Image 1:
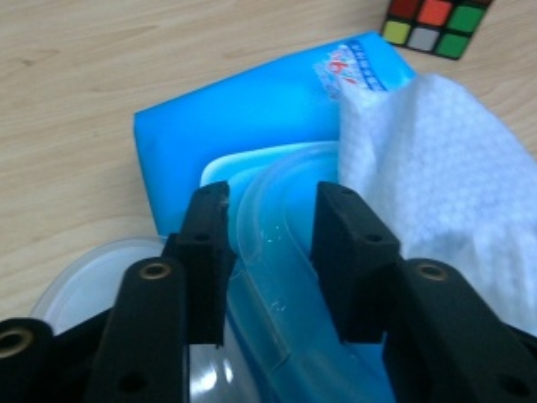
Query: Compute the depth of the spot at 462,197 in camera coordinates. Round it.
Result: 14 cm.
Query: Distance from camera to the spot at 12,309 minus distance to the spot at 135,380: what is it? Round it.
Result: 11 cm.
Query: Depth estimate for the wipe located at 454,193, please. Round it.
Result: 14 cm.
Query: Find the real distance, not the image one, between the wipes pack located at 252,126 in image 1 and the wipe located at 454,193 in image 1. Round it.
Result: 8 cm.
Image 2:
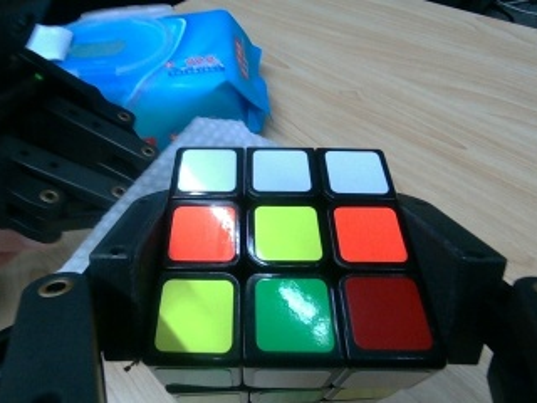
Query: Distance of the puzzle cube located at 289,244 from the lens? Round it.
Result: 7 cm.
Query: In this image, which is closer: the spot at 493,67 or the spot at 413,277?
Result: The spot at 413,277.
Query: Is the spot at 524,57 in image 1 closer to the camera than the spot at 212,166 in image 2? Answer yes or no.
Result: No.
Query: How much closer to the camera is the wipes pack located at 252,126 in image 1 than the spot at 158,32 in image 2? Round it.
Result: 12 cm.
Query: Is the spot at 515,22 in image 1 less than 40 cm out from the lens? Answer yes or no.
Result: Yes.
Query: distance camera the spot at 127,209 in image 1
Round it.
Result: 18 cm.
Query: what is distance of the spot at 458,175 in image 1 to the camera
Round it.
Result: 14 cm.
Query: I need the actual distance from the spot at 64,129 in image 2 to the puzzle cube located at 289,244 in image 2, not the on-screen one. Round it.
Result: 11 cm.
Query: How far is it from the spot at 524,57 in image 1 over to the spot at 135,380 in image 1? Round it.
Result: 31 cm.
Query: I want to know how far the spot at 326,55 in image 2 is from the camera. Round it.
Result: 37 cm.
